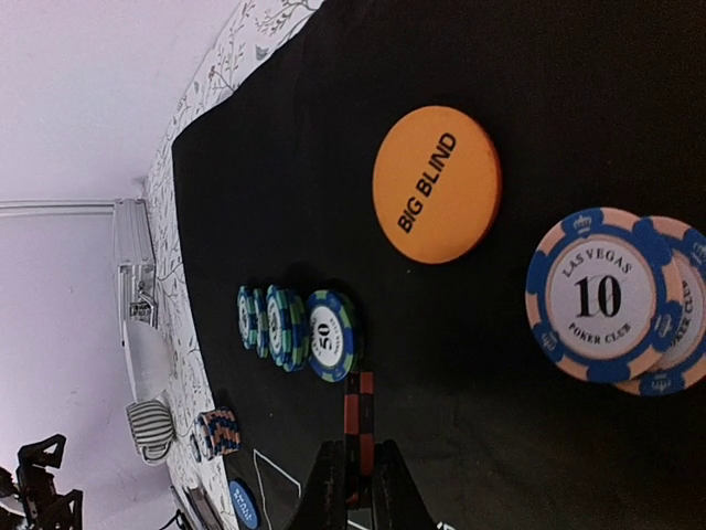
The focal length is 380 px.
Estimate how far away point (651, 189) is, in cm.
6.3
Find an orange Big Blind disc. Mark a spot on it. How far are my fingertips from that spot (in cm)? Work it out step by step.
Where the fingertips would meet: at (360, 456), depth ~ 9.3 cm
Orange Big Blind disc: at (437, 166), depth ~ 10.8 cm
Ahead = object depth - fingertip depth = 10.8 - 9.3 = 1.5 cm
Right of the fingertips ~ 2.3 cm
Down from the fingertips ~ -8.1 cm
Total distance = sqrt(ahead**2 + right**2 + down**2) = sqrt(1.5**2 + 2.3**2 + (-8.1)**2) = 8.6 cm
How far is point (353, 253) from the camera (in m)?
0.145
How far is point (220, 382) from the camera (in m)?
0.287
